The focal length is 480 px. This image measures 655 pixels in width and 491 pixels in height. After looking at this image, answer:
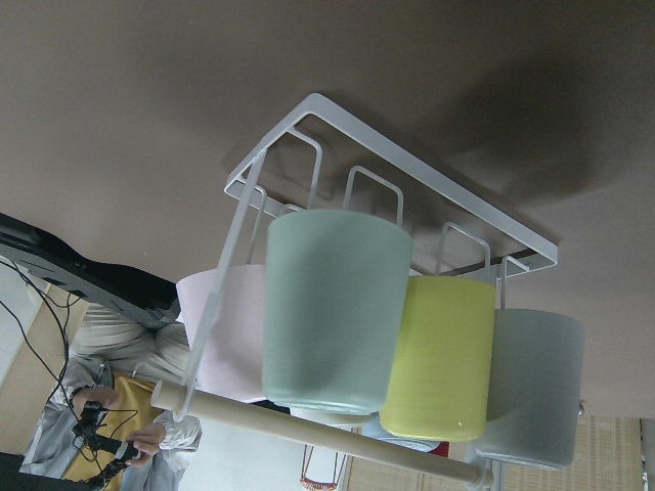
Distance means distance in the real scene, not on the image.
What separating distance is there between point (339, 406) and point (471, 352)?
0.087 meters

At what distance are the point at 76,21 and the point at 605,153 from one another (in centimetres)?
30.0

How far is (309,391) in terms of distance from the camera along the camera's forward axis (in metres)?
0.197

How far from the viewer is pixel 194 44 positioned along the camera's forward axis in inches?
10.06

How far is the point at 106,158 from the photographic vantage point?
0.385 metres

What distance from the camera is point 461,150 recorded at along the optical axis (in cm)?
28.5

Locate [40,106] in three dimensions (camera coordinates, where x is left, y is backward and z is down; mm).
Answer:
(206, -339, -101)

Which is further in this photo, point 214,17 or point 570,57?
point 214,17

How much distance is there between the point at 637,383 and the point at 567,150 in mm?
502

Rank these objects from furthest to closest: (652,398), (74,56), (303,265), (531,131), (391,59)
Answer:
(652,398) → (74,56) → (531,131) → (391,59) → (303,265)

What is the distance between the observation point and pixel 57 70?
0.299 meters

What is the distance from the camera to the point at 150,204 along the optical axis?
1.456ft

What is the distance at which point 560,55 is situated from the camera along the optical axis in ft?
0.702

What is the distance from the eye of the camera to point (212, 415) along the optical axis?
0.816ft

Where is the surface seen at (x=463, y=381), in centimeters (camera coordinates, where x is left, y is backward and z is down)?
(-6.9, -24.5, 6.8)

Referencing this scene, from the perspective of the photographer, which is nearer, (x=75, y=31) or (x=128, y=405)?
(x=75, y=31)

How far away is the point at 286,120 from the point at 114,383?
4.971ft

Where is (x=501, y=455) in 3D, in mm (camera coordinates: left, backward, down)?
(-98, -267, 117)

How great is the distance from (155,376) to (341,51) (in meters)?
1.557

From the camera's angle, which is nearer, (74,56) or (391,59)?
(391,59)

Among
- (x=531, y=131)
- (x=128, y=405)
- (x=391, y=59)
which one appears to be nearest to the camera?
(x=391, y=59)

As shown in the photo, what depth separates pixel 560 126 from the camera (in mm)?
251

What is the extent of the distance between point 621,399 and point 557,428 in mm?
551
